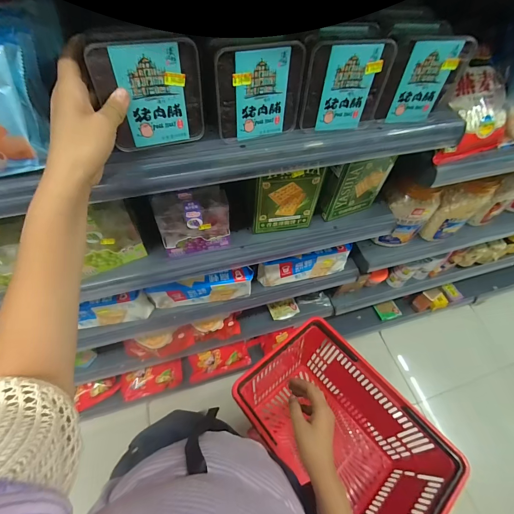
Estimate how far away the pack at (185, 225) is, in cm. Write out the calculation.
Edges: (155, 220), (229, 206)
Real size ≈ 13.7 cm
Size in the image = √((229 - 155)² + (220 - 206)²) = 75 px
Focal length ≈ 290 px
Distance = focal length × real size / size in the image = 290 × 13.7 / 75 = 53.0 cm
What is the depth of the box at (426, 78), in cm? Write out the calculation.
Edges: (419, 21), (419, 122)
Real size ≈ 14.1 cm
Size in the image = 122 - 21 = 101 px
Distance = focal length × real size / size in the image = 290 × 14.1 / 101 = 40.5 cm
